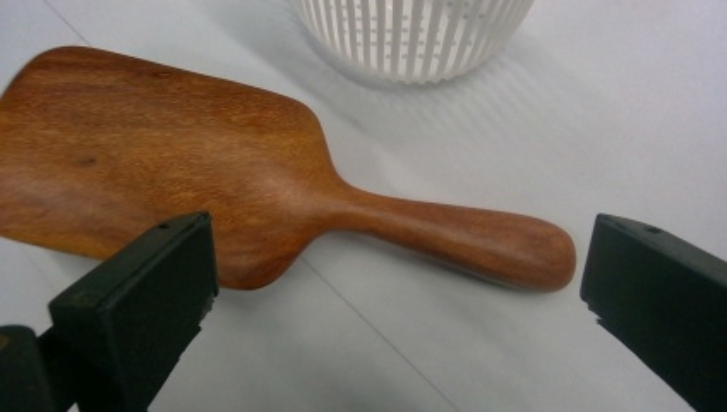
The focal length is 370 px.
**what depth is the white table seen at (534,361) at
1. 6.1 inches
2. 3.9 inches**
1

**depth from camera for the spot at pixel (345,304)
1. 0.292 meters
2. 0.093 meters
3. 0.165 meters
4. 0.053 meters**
3

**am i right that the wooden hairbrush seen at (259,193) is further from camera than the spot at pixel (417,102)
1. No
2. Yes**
1

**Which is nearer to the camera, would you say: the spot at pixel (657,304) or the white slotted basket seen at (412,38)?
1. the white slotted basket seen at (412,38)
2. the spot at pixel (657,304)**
2

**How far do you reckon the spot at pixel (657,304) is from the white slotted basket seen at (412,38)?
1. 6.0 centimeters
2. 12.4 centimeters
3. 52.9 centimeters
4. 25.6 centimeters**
2

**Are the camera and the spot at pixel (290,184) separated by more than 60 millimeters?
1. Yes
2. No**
1

